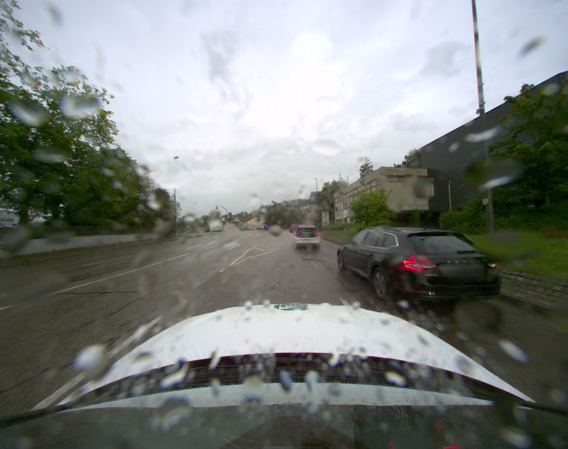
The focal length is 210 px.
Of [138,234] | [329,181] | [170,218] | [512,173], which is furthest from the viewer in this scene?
[329,181]

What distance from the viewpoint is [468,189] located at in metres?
20.3

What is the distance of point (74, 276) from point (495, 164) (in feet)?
64.4

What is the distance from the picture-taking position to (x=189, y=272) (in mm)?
7121

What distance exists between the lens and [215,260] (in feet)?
31.0

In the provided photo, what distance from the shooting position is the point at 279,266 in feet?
25.4

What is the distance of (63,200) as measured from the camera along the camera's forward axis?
13357 mm

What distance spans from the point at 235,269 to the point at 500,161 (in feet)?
48.6

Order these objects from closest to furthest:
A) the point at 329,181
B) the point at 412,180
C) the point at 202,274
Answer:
the point at 202,274
the point at 412,180
the point at 329,181

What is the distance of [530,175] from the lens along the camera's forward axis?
37.5 feet

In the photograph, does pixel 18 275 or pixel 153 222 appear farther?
pixel 153 222

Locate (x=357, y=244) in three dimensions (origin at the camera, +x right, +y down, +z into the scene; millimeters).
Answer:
(1980, 604, 6034)

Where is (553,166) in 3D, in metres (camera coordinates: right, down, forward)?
(12.42, -2.61, 9.93)

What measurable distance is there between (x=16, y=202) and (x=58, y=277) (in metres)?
10.1

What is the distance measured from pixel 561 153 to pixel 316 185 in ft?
105

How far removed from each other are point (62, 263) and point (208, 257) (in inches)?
260

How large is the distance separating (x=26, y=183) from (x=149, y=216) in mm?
12374

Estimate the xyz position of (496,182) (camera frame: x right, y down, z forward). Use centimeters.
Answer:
(1223, -233, 1247)

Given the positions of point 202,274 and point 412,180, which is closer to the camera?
point 202,274

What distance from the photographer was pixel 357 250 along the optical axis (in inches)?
225

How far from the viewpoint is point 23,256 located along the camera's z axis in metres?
11.6

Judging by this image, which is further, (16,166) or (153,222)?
(153,222)

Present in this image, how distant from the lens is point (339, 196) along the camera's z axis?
121 feet
